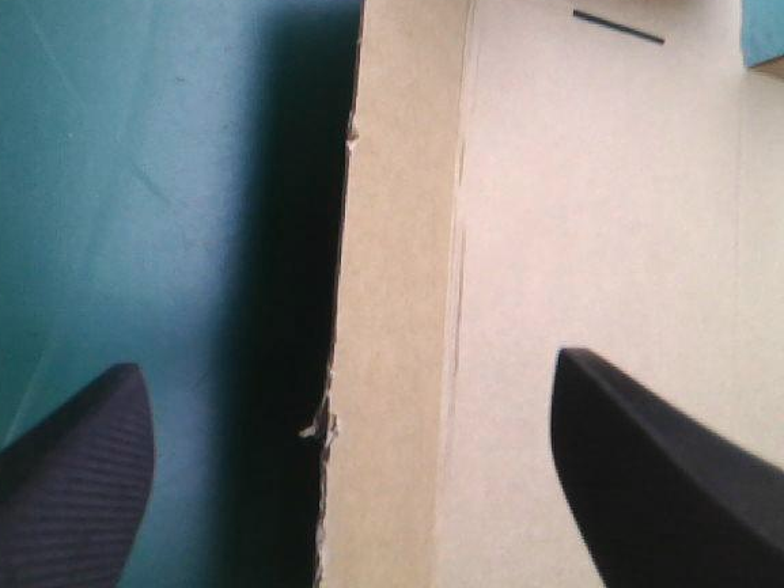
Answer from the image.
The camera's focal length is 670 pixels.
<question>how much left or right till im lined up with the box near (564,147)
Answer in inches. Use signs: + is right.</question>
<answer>+4.1</answer>
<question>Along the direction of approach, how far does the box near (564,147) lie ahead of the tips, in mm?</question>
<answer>208</answer>
